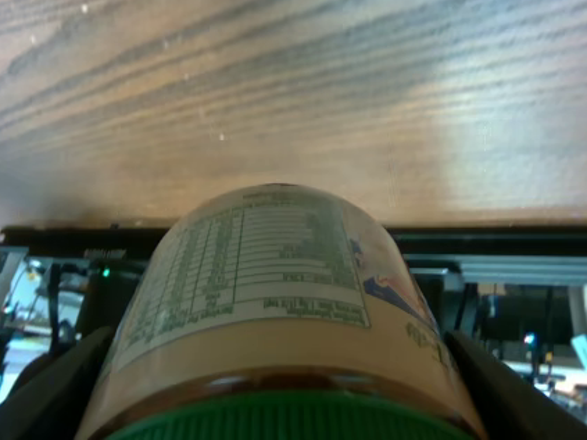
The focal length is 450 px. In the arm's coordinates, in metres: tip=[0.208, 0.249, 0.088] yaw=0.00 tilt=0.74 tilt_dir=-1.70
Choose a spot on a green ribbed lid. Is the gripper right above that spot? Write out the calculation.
Green ribbed lid: at (265, 414)
Spot straight below the gripper: (335, 13)
Error right in the image ≈ -0.003 m
Error up in the image ≈ 0.037 m (measured parallel to the ground, though from here the point appears below the landing spot)
Image right, in the arm's axes = (cos(yaw), sin(yaw)) = (cos(0.00), sin(0.00)) = (1.000, 0.000)
Image up, in the arm's axes = (-sin(yaw), cos(yaw)) = (0.000, 1.000)
Move = error right * image right + error up * image up = -0.003 * (1.000, 0.000) + 0.037 * (0.000, 1.000) = (-0.003, 0.037) m
Goal = tip + move = (0.208, 0.249) + (-0.003, 0.037) = (0.205, 0.286) m
Length of the move = sqrt((-0.003)^2 + 0.037^2) = 0.037 m
Lined up (within 0.02 m)? 0.037 >= 0.02, so no
